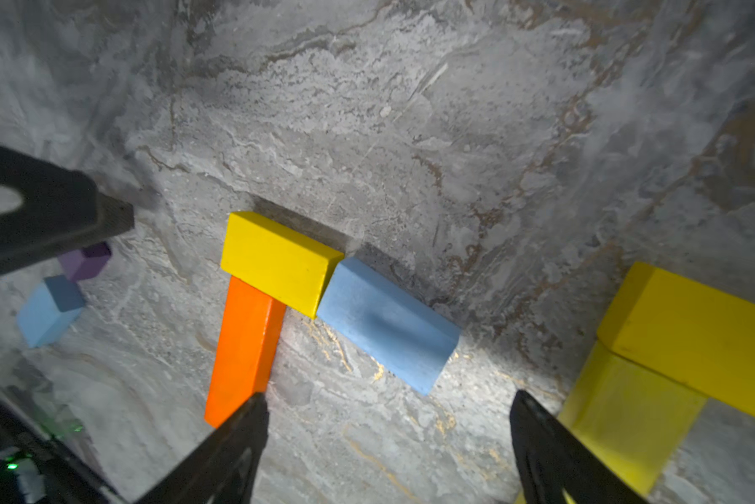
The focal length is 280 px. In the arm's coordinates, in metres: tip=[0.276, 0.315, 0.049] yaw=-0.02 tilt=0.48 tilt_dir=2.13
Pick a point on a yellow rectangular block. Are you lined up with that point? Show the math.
Yellow rectangular block: at (282, 262)
Spot straight below the gripper: (410, 371)
Offset right in the picture: about -0.063 m
Offset up in the picture: about 0.041 m
Picture right, in the arm's axes = (cos(yaw), sin(yaw)) = (cos(-0.02), sin(-0.02)) = (1.000, -0.020)
Picture up, in the arm's axes = (-sin(yaw), cos(yaw)) = (0.020, 1.000)
Move = offset right * picture right + offset up * picture up = -0.063 * (1.000, -0.020) + 0.041 * (0.020, 1.000) = (-0.062, 0.042) m
New position = tip + move = (0.276, 0.315) + (-0.062, 0.042) = (0.214, 0.357) m
Length of the move = sqrt((-0.062)^2 + 0.042^2) = 0.075 m
Lined up (within 0.02 m)? 0.075 >= 0.02, so no
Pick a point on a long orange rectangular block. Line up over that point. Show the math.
Long orange rectangular block: at (254, 311)
Spot straight below the gripper: (410, 371)
Offset right in the picture: about -0.083 m
Offset up in the picture: about 0.016 m
Picture right, in the arm's axes = (cos(yaw), sin(yaw)) = (cos(-0.02), sin(-0.02)) = (1.000, -0.020)
Picture up, in the arm's axes = (-sin(yaw), cos(yaw)) = (0.020, 1.000)
Move = offset right * picture right + offset up * picture up = -0.083 * (1.000, -0.020) + 0.016 * (0.020, 1.000) = (-0.083, 0.018) m
New position = tip + move = (0.276, 0.315) + (-0.083, 0.018) = (0.193, 0.333) m
Length of the move = sqrt((-0.083)^2 + 0.018^2) = 0.085 m
Lined up before moving (within 0.02 m)? 0.085 >= 0.02, so no
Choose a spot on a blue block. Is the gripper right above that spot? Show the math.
Blue block: at (389, 324)
Spot straight below the gripper: (410, 371)
Offset right in the picture: about -0.009 m
Offset up in the picture: about 0.019 m
Picture right, in the arm's axes = (cos(yaw), sin(yaw)) = (cos(-0.02), sin(-0.02)) = (1.000, -0.020)
Picture up, in the arm's axes = (-sin(yaw), cos(yaw)) = (0.020, 1.000)
Move = offset right * picture right + offset up * picture up = -0.009 * (1.000, -0.020) + 0.019 * (0.020, 1.000) = (-0.009, 0.019) m
New position = tip + move = (0.276, 0.315) + (-0.009, 0.019) = (0.267, 0.334) m
Length of the move = sqrt((-0.009)^2 + 0.019^2) = 0.021 m
Lined up (within 0.02 m)? 0.021 >= 0.02, so no
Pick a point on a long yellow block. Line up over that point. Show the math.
Long yellow block: at (714, 341)
Spot straight below the gripper: (410, 371)
Offset right in the picture: about 0.097 m
Offset up in the picture: about 0.025 m
Picture right, in the arm's axes = (cos(yaw), sin(yaw)) = (cos(-0.02), sin(-0.02)) = (1.000, -0.020)
Picture up, in the arm's axes = (-sin(yaw), cos(yaw)) = (0.020, 1.000)
Move = offset right * picture right + offset up * picture up = 0.097 * (1.000, -0.020) + 0.025 * (0.020, 1.000) = (0.098, 0.023) m
New position = tip + move = (0.276, 0.315) + (0.098, 0.023) = (0.374, 0.338) m
Length of the move = sqrt(0.098^2 + 0.023^2) = 0.101 m
Lined up before moving (within 0.02 m)? 0.101 >= 0.02, so no
